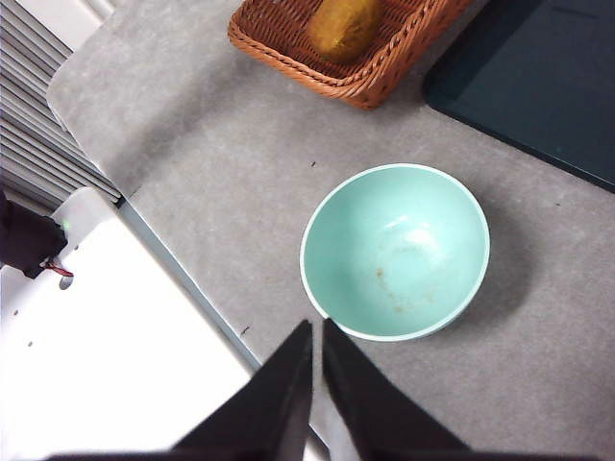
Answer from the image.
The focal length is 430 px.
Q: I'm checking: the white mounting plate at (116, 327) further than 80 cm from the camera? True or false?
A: false
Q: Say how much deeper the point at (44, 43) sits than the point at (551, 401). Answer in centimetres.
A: 102.5 cm
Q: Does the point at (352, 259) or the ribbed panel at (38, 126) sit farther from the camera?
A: the ribbed panel at (38, 126)
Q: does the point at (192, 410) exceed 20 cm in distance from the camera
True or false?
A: true
